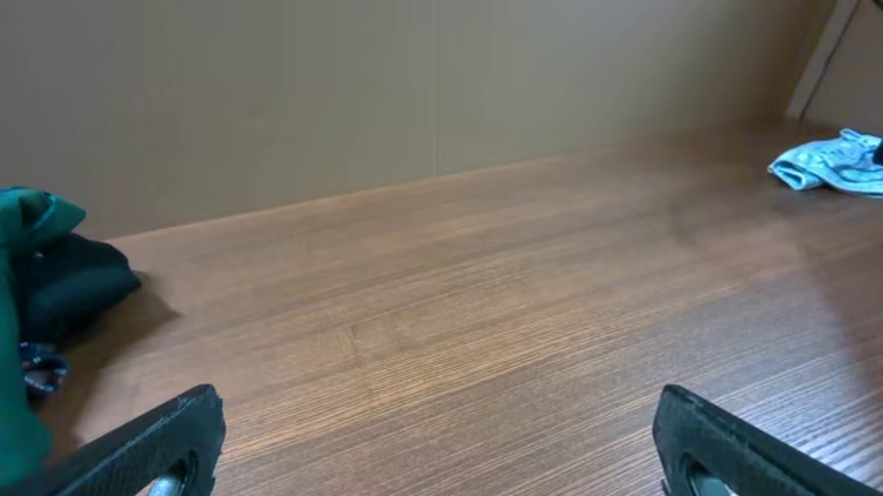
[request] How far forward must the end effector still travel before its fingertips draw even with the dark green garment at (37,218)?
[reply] ~24.9 cm
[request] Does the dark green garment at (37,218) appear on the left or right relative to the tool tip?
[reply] left
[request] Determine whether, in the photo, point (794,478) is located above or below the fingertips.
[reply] below
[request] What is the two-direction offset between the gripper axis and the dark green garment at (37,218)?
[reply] 31.6 cm to the left; 5.8 cm down
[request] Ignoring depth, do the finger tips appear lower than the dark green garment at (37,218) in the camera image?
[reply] yes
